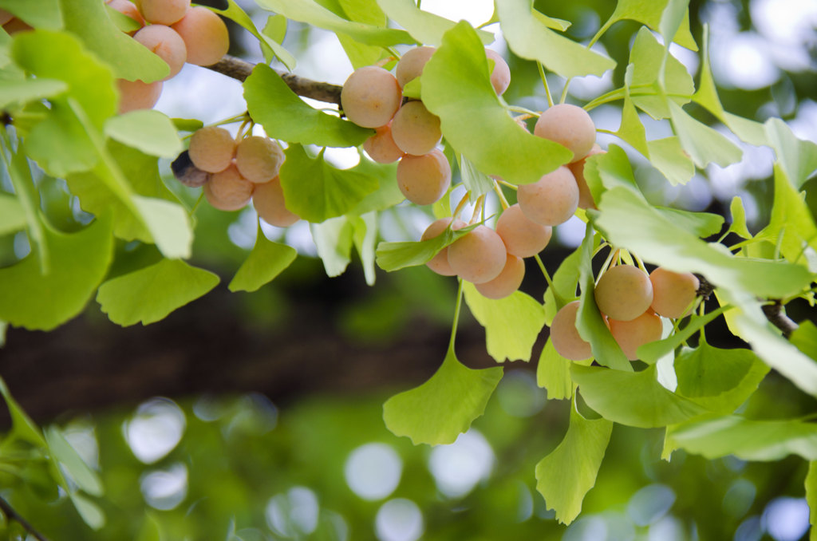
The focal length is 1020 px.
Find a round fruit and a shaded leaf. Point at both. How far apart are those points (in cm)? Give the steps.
Round fruit: pixel (568, 128), depth ≈ 38.8 cm
Shaded leaf: pixel (153, 292), depth ≈ 47.3 cm
Difference in the image plane ≈ 19.0 cm
Depth difference = 47.3 − 38.8 = 8.5 cm
Straight-line distance = √(difference in the image plane² + depth difference²) = √(19.0² + 8.5²) = 20.8 cm
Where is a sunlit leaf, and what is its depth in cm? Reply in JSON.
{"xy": [481, 112], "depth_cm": 37.6}
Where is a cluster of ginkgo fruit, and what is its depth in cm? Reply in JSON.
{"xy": [406, 123], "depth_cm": 39.9}
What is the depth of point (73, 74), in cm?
30.9
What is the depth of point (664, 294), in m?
0.41
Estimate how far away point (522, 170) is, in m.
0.37
